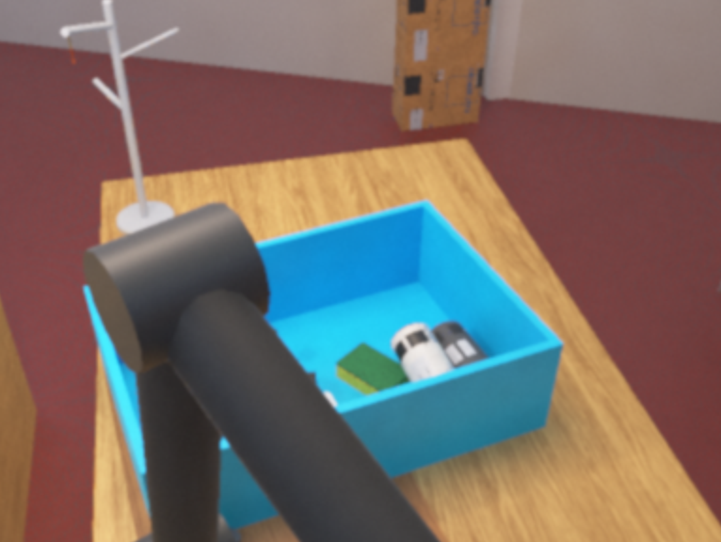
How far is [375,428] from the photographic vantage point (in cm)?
115.6

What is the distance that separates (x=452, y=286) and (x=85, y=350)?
4.533 feet

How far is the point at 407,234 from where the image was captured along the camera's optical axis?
151.5 cm

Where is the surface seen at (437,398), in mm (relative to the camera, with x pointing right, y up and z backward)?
(104, -173, -1174)

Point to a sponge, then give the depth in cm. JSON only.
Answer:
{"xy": [369, 369], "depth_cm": 136.1}

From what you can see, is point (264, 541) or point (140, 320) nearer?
point (140, 320)

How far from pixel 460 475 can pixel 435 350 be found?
18.8 centimetres

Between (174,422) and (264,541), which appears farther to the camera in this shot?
(264,541)

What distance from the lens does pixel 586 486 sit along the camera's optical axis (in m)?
1.24

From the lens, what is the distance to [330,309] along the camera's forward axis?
1.53 metres

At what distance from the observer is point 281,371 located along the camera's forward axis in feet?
1.77

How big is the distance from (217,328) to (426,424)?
0.70 m

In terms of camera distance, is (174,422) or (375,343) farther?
(375,343)

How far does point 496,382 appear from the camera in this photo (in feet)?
3.96

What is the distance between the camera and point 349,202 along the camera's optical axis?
1811mm

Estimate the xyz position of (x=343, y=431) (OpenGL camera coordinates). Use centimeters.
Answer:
(-1.1, -10.1, -53.7)

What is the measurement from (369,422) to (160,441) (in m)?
0.50

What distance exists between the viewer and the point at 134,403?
1.34 m
